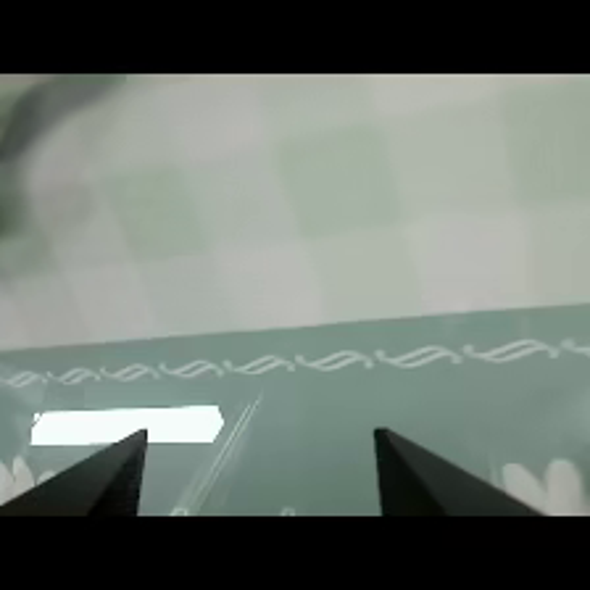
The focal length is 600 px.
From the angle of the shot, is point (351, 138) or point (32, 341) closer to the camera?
point (351, 138)

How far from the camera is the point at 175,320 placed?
29.0cm

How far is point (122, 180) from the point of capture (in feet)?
0.865

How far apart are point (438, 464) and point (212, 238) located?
142 millimetres

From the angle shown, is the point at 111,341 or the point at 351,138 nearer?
the point at 351,138

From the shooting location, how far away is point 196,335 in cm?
29.0

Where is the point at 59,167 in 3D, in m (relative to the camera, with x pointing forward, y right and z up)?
(0.269, -0.088, 0.072)

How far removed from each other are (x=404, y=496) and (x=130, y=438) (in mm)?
82

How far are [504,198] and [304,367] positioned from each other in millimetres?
109

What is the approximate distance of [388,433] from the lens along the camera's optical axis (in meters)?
0.190

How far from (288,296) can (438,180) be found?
0.077 metres

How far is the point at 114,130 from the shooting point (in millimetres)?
253

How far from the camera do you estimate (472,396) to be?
0.252 meters

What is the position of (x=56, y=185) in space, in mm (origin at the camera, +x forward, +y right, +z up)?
(274, -91, 65)

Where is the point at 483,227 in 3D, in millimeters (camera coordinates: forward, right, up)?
(226, 85, 38)

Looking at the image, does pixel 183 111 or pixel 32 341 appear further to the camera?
pixel 32 341

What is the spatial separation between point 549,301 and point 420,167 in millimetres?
71

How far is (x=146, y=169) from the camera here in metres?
0.258

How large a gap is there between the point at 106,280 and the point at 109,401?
0.075 meters

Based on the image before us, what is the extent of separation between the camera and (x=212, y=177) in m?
0.250

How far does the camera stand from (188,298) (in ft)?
0.914
